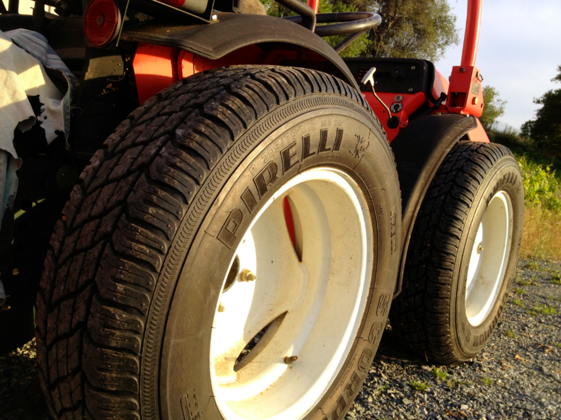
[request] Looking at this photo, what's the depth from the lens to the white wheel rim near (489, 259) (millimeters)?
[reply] Approx. 2248 mm.
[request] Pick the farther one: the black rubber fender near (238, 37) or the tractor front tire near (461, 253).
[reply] The tractor front tire.
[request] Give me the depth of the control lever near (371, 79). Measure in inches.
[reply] Approx. 78.8 in.
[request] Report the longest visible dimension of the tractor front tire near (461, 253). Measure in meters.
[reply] Approx. 0.590 m.
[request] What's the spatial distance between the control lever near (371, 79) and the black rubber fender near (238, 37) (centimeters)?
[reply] Approx. 74.1 cm.
